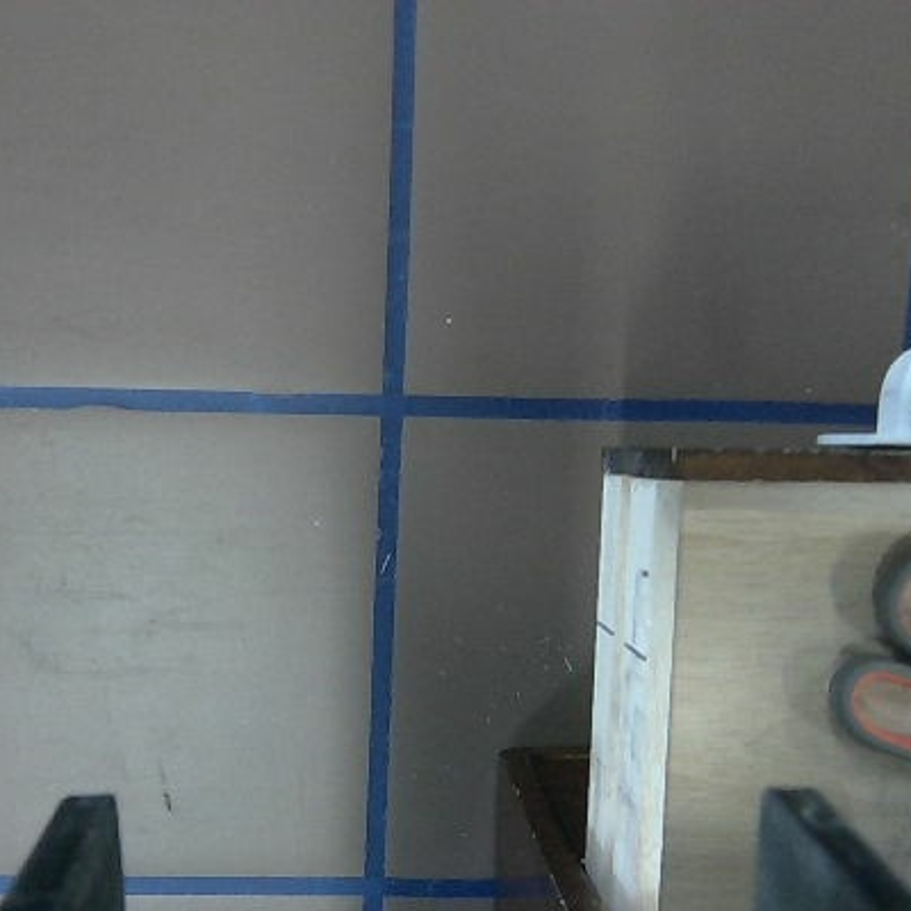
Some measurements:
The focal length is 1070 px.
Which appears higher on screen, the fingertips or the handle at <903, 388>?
The handle at <903, 388>.
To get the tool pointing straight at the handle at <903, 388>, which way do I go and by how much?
Right 0.157 m, then up 0.050 m.
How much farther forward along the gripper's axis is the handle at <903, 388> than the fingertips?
Approx. 0.199 m.
